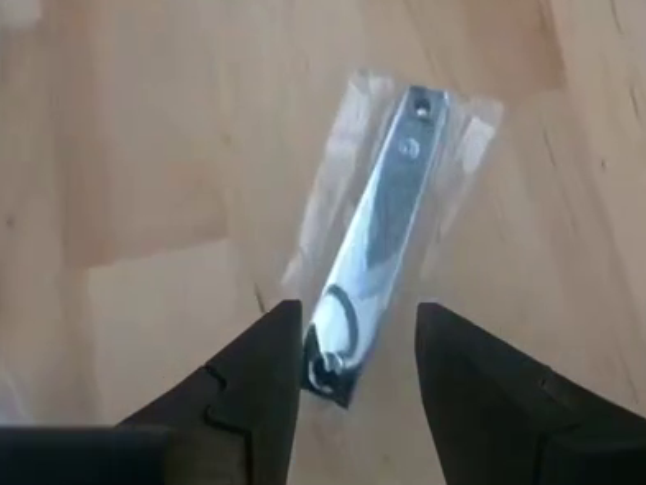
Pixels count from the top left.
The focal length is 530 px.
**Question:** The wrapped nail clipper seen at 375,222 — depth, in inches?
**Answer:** Roughly 4.9 in from the viewpoint.

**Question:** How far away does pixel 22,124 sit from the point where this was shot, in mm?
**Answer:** It's about 149 mm away.

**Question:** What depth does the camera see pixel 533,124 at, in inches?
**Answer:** Estimated at 5.1 in.

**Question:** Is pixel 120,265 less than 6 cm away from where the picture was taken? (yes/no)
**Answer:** no

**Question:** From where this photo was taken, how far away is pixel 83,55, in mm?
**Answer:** I'd estimate 151 mm.

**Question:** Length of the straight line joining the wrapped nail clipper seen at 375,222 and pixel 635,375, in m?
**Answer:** 0.066 m

